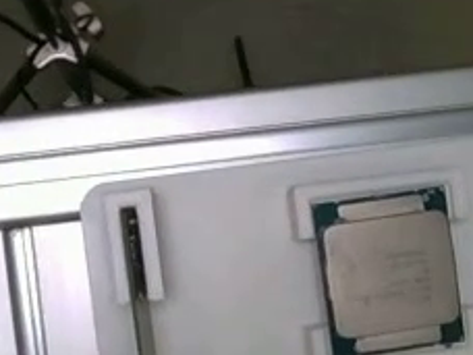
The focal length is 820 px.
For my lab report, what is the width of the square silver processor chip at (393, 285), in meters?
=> 0.042
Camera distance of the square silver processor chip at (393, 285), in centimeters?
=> 26.7
